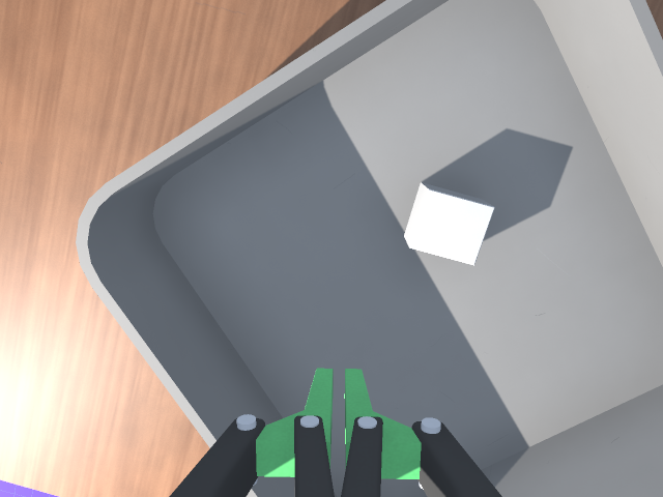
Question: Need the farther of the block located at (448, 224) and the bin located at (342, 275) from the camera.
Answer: bin

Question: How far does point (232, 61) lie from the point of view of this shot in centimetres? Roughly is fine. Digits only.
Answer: 28

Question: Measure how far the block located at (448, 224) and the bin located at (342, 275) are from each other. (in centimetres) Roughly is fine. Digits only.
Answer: 7

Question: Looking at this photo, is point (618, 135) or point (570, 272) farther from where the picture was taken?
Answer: point (570, 272)

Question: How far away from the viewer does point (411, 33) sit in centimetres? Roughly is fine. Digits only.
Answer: 27

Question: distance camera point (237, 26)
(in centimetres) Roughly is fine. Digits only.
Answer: 27

